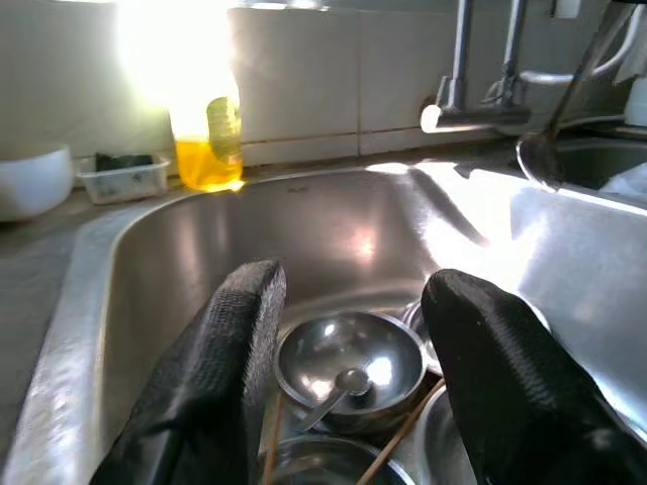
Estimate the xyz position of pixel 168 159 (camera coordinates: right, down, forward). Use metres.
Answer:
(-0.188, -0.098, 0.486)

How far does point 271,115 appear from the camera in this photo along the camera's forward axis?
52.5 centimetres

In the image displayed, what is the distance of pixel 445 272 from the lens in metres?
0.094

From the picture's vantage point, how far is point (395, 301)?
0.572 meters

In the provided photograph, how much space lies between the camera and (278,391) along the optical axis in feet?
1.301

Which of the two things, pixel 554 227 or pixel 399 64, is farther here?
pixel 399 64

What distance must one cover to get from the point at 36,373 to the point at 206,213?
0.287m

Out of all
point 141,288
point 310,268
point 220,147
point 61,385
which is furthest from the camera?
point 310,268

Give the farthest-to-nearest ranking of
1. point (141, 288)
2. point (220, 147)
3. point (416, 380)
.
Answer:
1. point (220, 147)
2. point (416, 380)
3. point (141, 288)

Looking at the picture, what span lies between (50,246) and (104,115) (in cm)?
19.7

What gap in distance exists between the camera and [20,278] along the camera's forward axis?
26.8 centimetres

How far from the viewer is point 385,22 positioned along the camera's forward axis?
1.787ft

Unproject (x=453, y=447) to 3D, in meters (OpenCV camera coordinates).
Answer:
(0.106, 0.171, 0.338)

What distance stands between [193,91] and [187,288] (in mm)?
205

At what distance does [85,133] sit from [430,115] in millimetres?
399

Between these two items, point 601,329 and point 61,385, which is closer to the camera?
point 61,385

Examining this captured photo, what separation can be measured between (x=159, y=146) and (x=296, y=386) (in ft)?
1.038

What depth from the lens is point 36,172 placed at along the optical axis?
0.353m

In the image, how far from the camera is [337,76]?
1.781 feet

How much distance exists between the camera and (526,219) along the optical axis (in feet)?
1.559

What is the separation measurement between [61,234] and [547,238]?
0.484m

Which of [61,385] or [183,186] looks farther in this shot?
[183,186]

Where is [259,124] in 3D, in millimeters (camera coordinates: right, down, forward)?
(-86, -150, 524)
